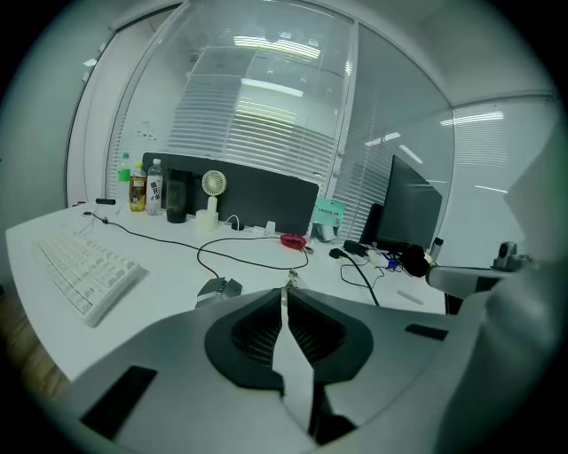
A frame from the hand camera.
Operator: Which is further into the scene, the grey computer mouse at [217, 286] or the spot at [172, 174]?
Robot: The spot at [172, 174] is more distant.
Operator: closest to cam between the spot at [218, 291] and the spot at [294, 171]?
Robot: The spot at [218, 291], I think.
Operator: Tell me how far it is between the grey computer mouse at [217, 286] and the spot at [294, 171].
Robot: Around 20.8 inches.
Operator: From where the camera stands, is the spot at [314, 107] or the spot at [203, 248] closer?
Robot: The spot at [203, 248] is closer.
Operator: Distance from the spot at [203, 248] to the spot at [218, 291]?
Robot: Straight line: 8.0 inches.
Operator: Estimate the distance that separates the spot at [355, 184] and the spot at [215, 253].
Robot: About 26.2 inches apart.
Operator: Which of these two is further from the camera: the spot at [355, 184], the spot at [215, 253]?
Robot: The spot at [355, 184] is deeper.
